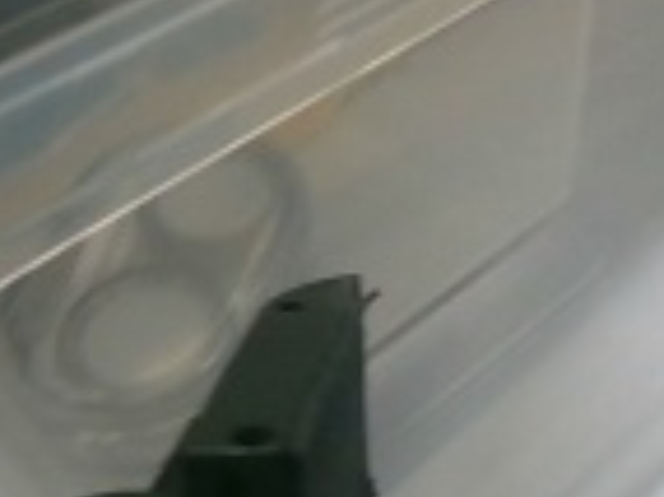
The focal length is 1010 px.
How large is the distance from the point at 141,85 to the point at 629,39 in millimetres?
193

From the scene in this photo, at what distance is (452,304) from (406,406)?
27 mm

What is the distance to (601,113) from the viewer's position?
0.795ft

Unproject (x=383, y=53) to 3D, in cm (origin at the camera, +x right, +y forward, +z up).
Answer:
(0.6, 12.1, 2.3)

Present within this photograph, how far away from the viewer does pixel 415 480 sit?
0.179m

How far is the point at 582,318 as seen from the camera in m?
0.198

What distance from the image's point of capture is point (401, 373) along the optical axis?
19.5 cm

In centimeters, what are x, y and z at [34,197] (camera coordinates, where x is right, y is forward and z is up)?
(-2.7, 9.9, 0.5)

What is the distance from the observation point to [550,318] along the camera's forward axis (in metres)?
0.199

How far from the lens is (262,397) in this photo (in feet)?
0.271

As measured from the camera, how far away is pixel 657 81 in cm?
24.8

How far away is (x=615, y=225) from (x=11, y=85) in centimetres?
15.0

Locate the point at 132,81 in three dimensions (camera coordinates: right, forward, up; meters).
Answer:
(-0.018, 0.100, 0.016)

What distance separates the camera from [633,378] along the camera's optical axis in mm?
186

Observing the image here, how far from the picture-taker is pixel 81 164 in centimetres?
10.0

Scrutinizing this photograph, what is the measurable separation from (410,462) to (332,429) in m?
0.100
